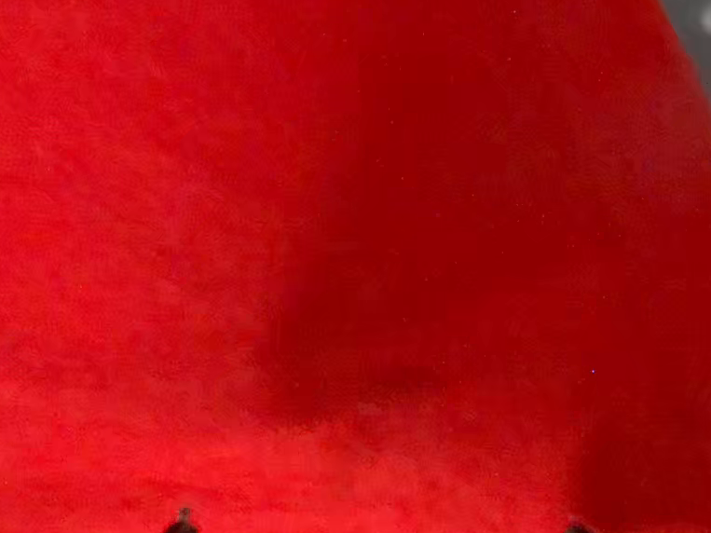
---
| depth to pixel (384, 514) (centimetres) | 12 |
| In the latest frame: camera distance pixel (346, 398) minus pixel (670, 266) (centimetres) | 2 |
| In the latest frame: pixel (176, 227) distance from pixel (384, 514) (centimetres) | 6 |
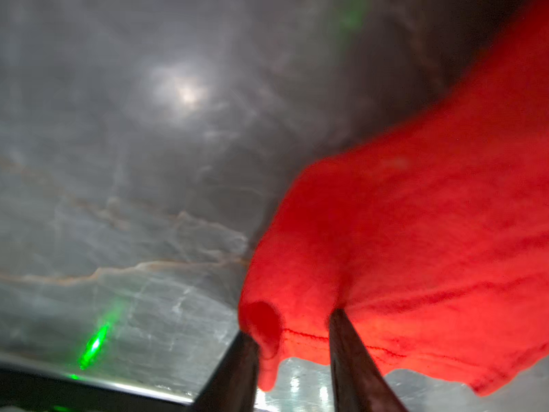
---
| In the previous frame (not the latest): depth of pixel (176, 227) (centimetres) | 11 |
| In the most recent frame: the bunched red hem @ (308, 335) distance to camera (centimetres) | 10 |
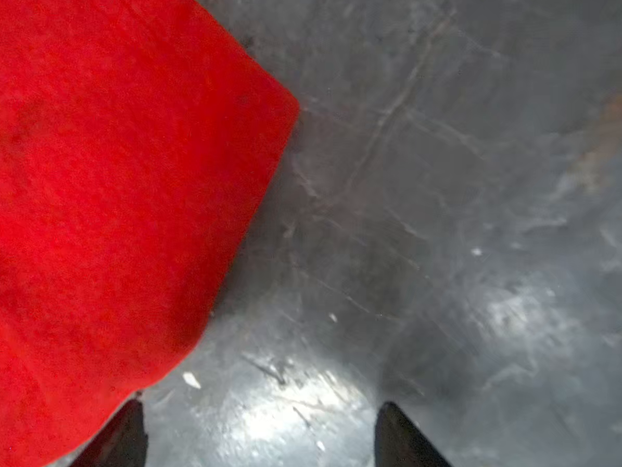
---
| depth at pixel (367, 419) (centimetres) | 11 |
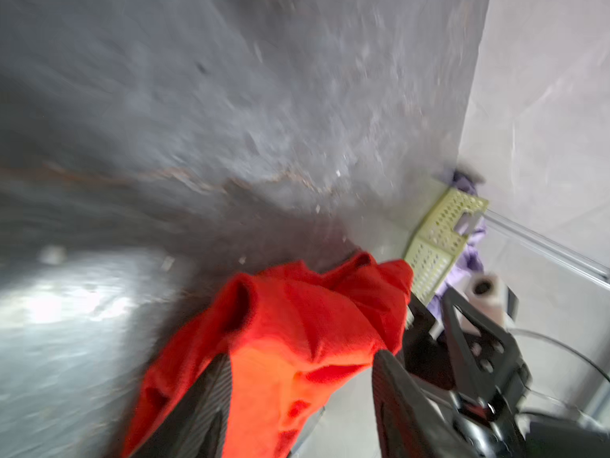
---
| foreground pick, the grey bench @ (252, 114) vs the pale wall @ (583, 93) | grey bench |
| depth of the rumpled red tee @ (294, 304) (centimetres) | 13 |
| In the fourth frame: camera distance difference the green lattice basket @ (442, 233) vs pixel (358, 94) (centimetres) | 39 |
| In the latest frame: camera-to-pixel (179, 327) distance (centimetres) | 12 |
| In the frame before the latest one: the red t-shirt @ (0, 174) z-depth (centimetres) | 10 |
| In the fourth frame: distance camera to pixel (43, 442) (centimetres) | 9 |
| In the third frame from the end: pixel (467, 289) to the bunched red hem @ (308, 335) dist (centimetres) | 6 |
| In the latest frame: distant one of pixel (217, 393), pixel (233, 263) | pixel (233, 263) |
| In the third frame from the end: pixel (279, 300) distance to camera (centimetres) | 9 |
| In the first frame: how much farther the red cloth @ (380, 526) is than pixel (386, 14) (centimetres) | 3 |
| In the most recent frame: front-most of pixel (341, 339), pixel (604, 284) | pixel (341, 339) |
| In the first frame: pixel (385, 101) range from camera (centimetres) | 9 |
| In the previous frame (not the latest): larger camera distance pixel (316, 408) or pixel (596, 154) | pixel (316, 408) |
